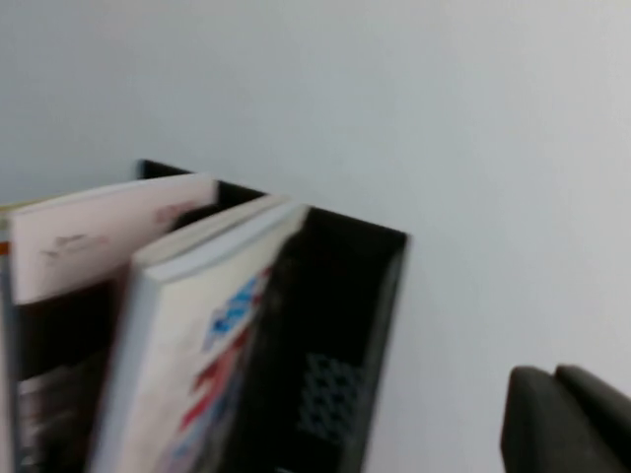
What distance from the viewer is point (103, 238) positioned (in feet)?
1.230

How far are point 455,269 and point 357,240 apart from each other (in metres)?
0.077

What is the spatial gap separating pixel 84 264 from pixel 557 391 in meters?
0.319

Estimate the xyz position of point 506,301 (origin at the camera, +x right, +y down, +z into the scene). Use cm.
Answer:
(14.2, 4.1, 42.9)

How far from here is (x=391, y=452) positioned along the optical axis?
497 mm

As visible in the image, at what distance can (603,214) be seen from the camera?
39.1 centimetres

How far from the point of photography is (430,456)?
0.485 metres

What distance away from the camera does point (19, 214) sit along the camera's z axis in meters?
0.308

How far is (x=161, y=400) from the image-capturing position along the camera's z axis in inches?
13.02

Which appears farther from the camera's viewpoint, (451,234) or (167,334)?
(451,234)

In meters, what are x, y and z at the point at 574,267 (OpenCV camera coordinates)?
(0.180, 0.016, 0.406)

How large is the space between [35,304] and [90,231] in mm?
53

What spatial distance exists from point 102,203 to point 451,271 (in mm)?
246

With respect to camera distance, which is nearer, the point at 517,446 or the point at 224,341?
the point at 517,446

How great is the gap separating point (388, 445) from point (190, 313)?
25.2cm

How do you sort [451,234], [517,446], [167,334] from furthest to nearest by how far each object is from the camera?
[451,234], [167,334], [517,446]

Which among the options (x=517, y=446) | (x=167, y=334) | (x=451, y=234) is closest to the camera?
(x=517, y=446)

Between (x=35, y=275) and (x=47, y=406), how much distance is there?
0.099 m

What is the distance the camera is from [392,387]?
481 millimetres

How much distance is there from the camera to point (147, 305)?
0.293m

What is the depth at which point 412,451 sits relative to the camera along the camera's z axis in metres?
0.490

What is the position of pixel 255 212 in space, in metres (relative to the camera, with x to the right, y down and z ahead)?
(-0.035, -0.021, 0.399)

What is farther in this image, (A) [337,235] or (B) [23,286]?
(A) [337,235]
